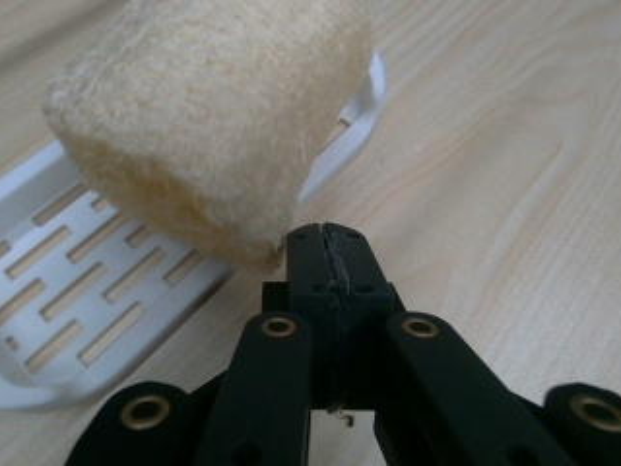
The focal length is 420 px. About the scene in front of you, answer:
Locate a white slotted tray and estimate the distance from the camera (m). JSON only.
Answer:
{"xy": [20, 292], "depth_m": 0.120}

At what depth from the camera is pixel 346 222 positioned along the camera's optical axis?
0.464 ft

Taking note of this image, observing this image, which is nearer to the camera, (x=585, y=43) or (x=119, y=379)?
(x=119, y=379)

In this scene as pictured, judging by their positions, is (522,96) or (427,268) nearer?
(427,268)

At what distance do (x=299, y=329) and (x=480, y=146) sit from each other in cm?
11.9

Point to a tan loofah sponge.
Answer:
(208,117)

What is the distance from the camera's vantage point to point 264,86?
0.10m

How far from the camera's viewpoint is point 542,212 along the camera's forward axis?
15.1 centimetres

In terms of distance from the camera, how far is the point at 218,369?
4.67 inches

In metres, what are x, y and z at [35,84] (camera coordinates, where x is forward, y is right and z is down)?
(0.152, -0.104, -0.056)

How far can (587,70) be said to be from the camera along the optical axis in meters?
0.18

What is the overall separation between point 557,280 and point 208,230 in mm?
117

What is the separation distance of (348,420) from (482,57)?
152 millimetres

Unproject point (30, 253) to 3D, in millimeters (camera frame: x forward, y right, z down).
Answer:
(125, -87, 6)

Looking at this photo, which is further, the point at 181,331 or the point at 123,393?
the point at 181,331

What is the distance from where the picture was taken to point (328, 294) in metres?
0.08

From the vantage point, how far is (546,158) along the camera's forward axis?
160 millimetres

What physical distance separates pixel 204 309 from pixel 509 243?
0.10 m

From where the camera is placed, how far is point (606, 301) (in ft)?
0.46
